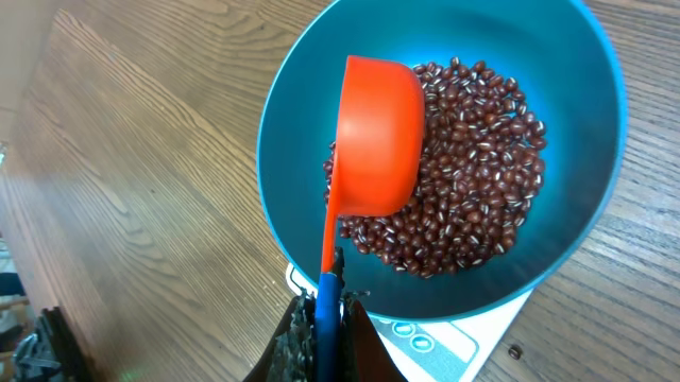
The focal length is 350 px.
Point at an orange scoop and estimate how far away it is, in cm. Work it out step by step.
Pixel: (380, 115)
Endpoints: (333, 163), (417, 173)
Size in the image = sqrt((417 - 333)**2 + (173 - 163)**2) = 85 px
True size ~ 3.0 cm
Depth = focal length * true size / size in the image = 350 * 3.0 / 85 = 12.4 cm
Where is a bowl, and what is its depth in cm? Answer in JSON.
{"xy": [539, 40], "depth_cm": 15.8}
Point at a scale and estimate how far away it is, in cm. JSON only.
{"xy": [440, 351], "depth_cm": 21.5}
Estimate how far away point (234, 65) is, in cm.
37.3
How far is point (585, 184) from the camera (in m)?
0.135
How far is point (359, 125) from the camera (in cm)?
11.2
